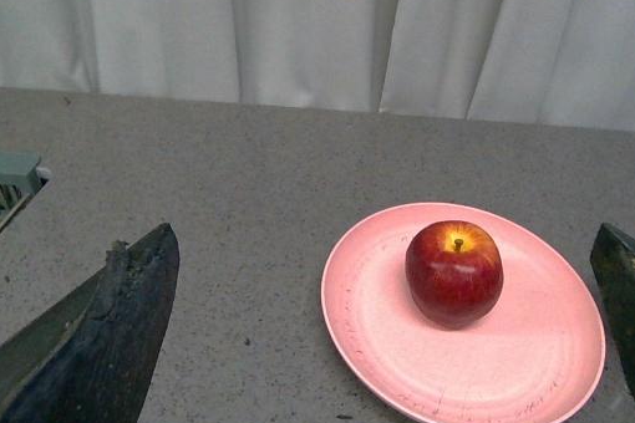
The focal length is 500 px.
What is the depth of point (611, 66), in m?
0.662
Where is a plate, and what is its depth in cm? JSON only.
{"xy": [504, 377], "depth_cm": 37.2}
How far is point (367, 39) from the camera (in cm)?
65.4
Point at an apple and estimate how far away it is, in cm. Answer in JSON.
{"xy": [452, 260], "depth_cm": 37.7}
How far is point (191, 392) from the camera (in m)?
0.357
